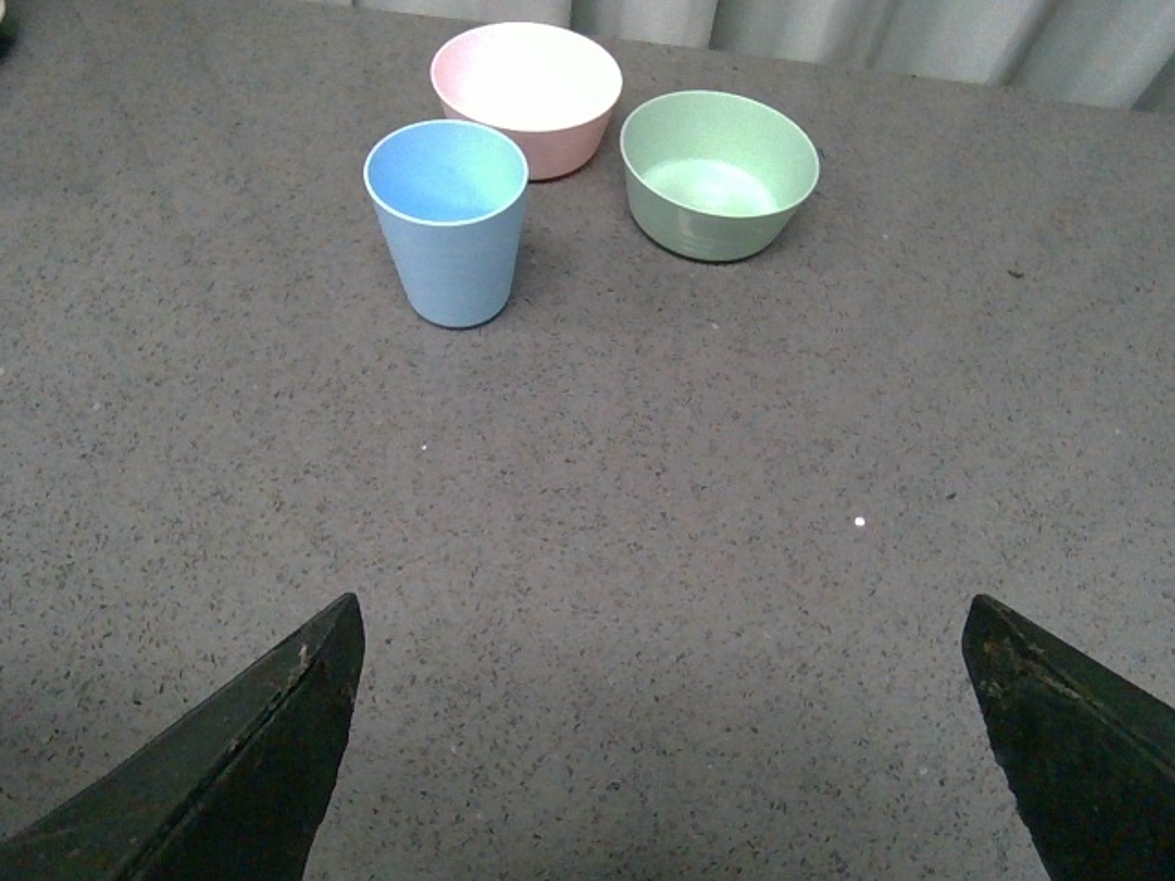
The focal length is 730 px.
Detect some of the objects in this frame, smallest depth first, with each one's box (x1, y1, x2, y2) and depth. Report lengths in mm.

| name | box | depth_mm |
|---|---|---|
| blue plastic cup | [364, 119, 529, 329] | 391 |
| green bowl | [621, 90, 819, 261] | 483 |
| pink bowl | [430, 22, 622, 180] | 510 |

